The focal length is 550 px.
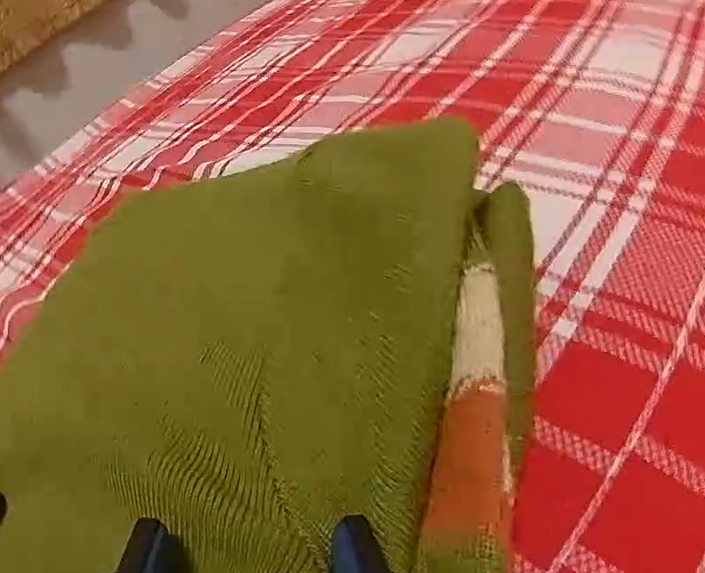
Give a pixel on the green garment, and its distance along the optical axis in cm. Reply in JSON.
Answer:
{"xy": [232, 350], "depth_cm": 14.9}

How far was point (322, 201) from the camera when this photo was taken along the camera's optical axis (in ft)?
0.580

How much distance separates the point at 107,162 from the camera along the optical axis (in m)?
0.432

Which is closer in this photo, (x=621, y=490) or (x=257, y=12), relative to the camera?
(x=621, y=490)

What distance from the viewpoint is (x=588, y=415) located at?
0.145 m

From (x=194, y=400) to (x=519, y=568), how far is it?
0.316ft

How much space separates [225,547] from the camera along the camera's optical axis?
107mm

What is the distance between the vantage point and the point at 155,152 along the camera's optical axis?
402mm

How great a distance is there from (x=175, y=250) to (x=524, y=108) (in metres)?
0.192

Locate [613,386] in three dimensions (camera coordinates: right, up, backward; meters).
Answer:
(0.079, -0.026, -0.149)

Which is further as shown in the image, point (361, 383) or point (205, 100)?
point (205, 100)

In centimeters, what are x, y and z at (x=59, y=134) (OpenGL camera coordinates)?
(-73.8, 43.4, -125.6)

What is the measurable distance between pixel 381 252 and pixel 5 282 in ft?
1.090

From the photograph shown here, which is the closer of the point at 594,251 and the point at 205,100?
the point at 594,251

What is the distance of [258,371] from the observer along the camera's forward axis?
0.139 m

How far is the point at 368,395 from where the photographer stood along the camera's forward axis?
0.122 m

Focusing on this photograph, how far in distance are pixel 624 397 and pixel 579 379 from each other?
0.050 ft

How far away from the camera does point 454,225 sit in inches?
5.66
